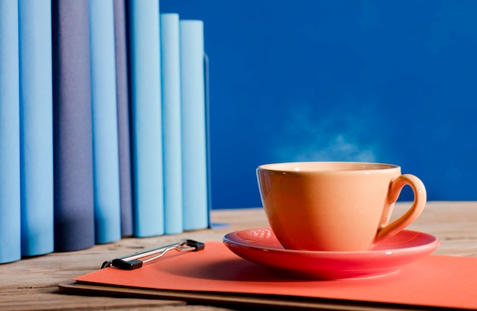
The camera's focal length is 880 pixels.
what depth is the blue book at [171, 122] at Depth: 83.6 cm.
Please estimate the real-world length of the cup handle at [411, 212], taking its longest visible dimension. 4.8 cm, roughly.
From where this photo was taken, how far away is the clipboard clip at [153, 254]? Around 64.1 cm.
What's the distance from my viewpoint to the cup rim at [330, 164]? Its depth is about 63.4 cm.
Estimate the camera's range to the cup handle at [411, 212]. Roughly 56.0 cm from the viewpoint.
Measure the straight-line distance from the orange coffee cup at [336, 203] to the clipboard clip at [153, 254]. My estimate is 15.5 cm.
